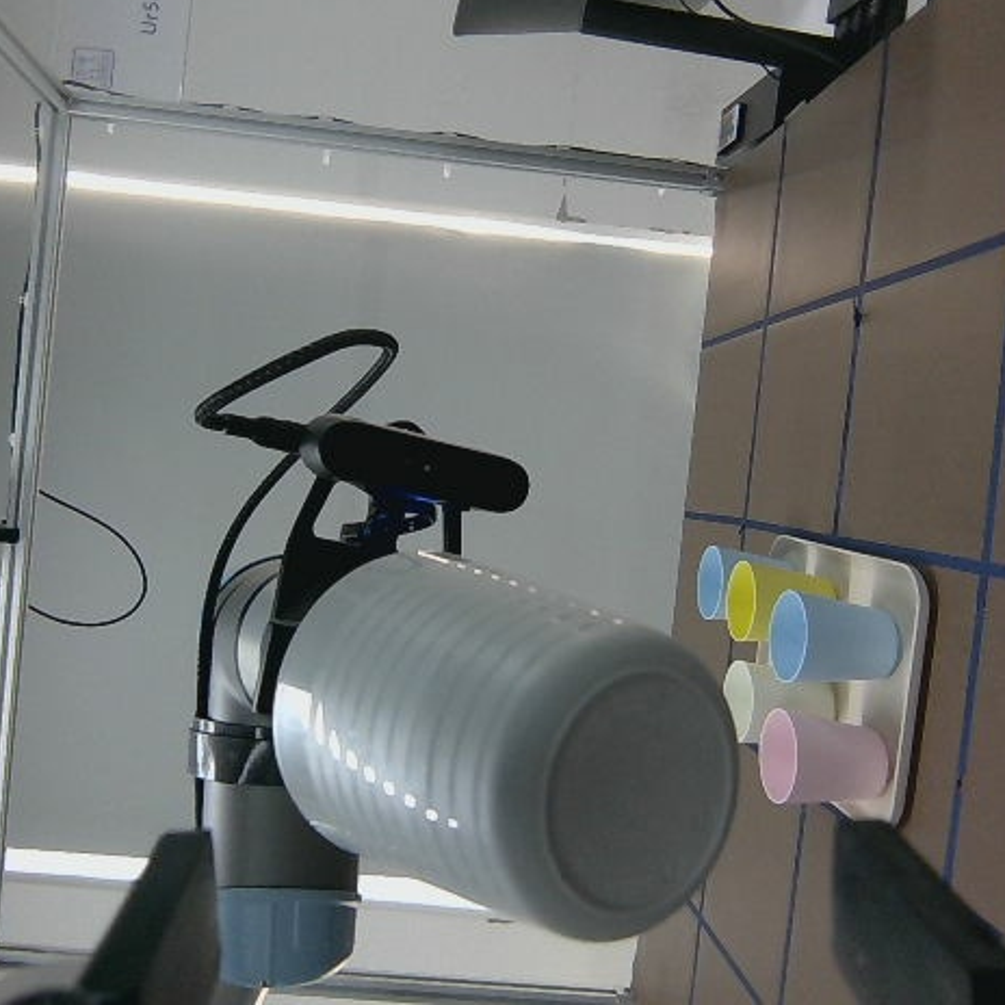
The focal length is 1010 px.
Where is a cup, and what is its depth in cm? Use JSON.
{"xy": [813, 761], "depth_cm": 79.5}
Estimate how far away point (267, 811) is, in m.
0.436
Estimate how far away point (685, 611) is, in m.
1.380
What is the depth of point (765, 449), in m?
1.150
